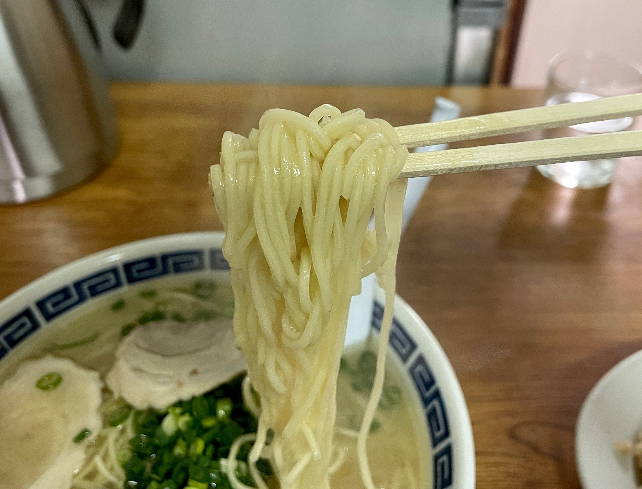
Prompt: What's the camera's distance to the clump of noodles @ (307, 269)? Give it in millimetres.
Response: 228 millimetres

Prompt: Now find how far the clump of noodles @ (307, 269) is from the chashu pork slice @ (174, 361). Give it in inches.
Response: 3.8 inches

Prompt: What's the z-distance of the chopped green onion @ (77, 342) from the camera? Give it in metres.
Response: 0.301 metres

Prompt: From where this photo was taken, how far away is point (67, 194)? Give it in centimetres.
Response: 37.5 centimetres

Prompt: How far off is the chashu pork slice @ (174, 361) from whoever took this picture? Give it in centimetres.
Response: 29.9 centimetres

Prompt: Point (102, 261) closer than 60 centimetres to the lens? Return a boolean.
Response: true

